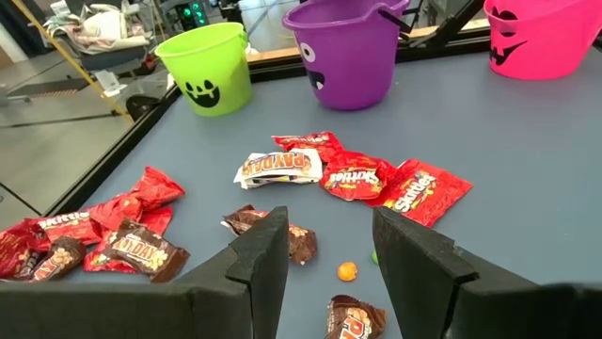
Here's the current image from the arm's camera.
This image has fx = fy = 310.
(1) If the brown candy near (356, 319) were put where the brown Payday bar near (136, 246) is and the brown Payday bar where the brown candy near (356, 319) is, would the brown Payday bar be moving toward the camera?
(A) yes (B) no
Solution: (A) yes
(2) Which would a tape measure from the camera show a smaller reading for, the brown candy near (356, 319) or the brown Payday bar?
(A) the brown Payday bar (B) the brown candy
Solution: (B) the brown candy
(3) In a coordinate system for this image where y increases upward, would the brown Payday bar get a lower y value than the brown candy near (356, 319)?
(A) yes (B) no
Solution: (B) no
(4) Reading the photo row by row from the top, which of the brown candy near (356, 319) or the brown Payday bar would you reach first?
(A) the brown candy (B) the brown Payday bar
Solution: (B) the brown Payday bar
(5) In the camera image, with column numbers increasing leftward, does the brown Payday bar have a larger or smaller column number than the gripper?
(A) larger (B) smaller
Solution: (A) larger
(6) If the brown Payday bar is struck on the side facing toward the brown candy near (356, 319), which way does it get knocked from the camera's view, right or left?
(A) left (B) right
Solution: (A) left
